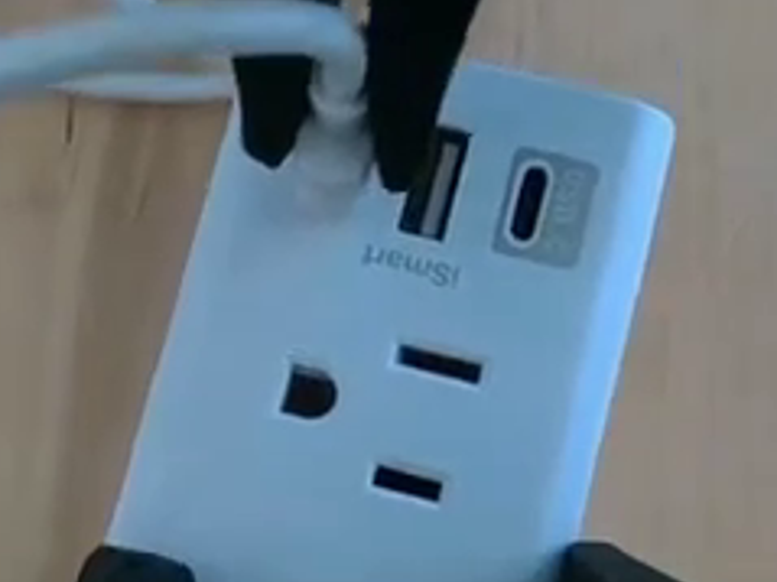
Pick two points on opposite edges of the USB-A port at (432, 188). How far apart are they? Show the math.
True size ≈ 1.1 cm
Opposite edges: (420, 237), (448, 126)
Size in pixels = √((448 - 420)² + (237 - 126)²) = 114 px
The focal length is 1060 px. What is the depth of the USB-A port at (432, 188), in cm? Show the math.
Depth = focal length × true size / size in pixels = 1060 × 1.1 / 114 = 10.2 cm
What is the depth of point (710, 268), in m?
0.134
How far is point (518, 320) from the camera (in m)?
0.099
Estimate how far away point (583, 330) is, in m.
0.098
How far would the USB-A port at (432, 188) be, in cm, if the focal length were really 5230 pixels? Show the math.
Depth = focal length × true size / size in pixels = 5230 × 1.1 / 114 = 50.5 cm
